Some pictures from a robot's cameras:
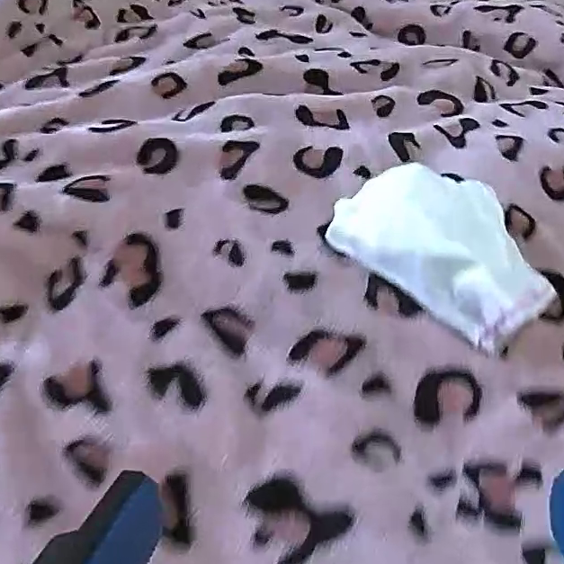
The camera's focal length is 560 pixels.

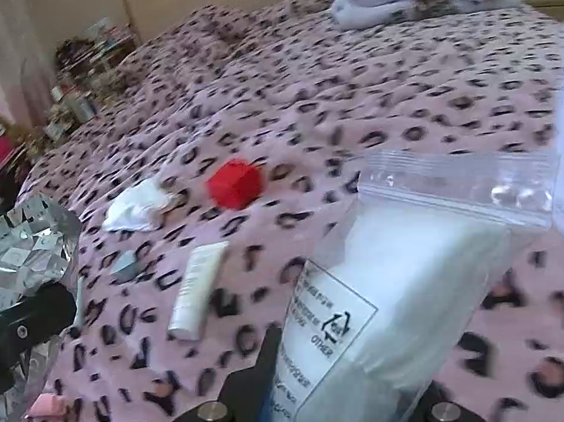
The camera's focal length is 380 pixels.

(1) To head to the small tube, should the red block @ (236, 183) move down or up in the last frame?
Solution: down
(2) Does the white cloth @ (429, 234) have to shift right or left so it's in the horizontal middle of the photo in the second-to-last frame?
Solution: left
